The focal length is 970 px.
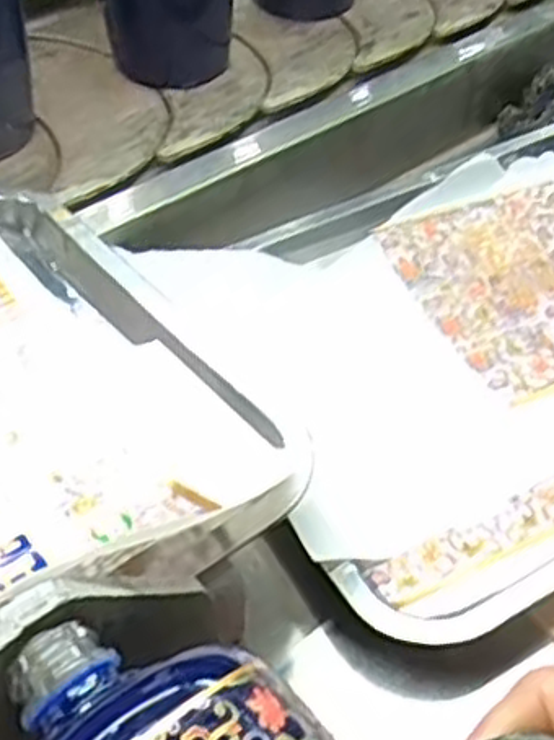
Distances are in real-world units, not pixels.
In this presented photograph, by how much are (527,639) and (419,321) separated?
18.3cm

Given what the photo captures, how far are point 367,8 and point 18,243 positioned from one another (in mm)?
350

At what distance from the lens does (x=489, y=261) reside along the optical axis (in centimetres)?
54.0

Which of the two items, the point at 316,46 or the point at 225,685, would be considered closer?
the point at 225,685

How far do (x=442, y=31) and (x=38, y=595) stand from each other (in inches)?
21.58

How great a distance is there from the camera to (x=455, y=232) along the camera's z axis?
551 mm

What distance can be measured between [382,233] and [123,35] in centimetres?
21.4

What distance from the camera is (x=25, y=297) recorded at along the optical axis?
0.465 metres

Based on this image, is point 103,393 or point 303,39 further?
point 303,39

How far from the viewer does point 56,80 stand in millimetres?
634

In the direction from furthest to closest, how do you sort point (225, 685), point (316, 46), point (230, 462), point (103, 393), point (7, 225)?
point (316, 46)
point (7, 225)
point (103, 393)
point (230, 462)
point (225, 685)

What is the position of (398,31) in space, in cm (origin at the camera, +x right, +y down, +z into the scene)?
(8.6, -23.8, 68.0)

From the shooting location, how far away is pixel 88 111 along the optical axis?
61.0 cm

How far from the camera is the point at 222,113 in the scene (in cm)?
60.4

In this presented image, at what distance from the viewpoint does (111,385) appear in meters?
0.424

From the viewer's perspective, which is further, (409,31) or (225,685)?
(409,31)

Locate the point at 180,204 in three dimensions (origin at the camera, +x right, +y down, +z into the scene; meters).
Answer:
(-0.051, -0.089, 0.536)

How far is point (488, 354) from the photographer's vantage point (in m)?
0.491

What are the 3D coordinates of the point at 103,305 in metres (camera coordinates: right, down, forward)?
(-0.078, -0.029, 0.456)

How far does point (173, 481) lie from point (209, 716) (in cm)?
16.6

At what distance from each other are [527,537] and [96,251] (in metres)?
0.236

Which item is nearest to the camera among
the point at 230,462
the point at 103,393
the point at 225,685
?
the point at 225,685

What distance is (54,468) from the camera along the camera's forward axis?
39.4 cm
